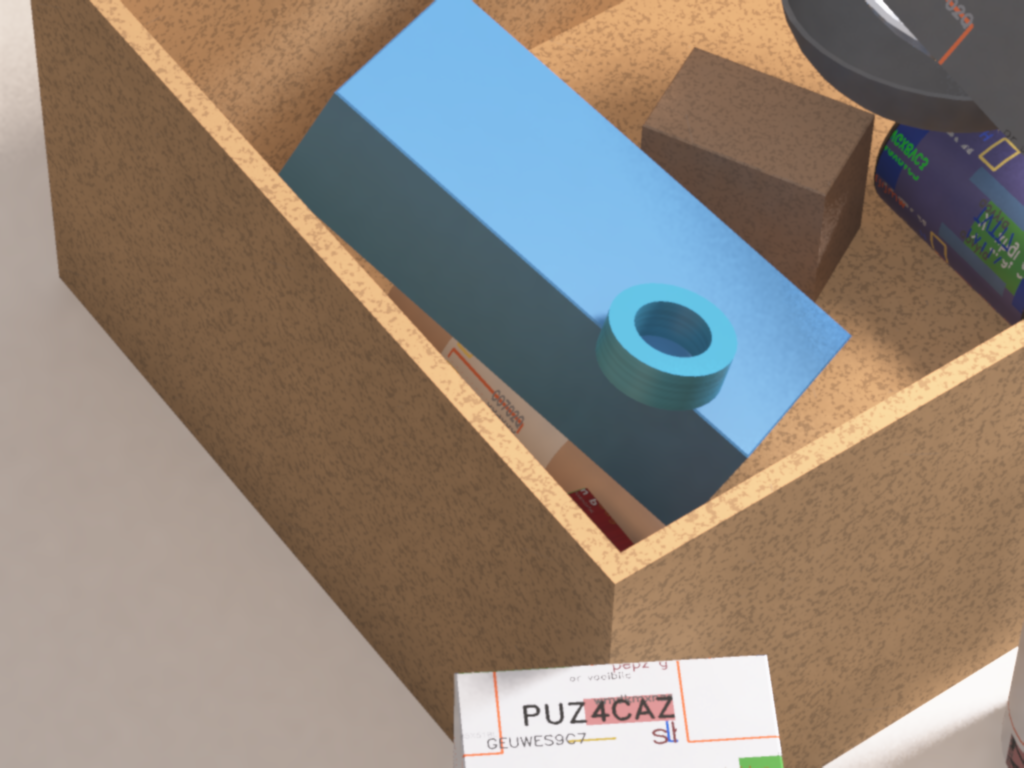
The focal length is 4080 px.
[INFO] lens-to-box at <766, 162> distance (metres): 1.76
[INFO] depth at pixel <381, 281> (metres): 1.82
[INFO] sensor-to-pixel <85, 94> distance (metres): 1.68
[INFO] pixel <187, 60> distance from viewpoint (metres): 1.76
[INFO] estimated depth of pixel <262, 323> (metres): 1.63
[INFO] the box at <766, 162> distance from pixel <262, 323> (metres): 0.26
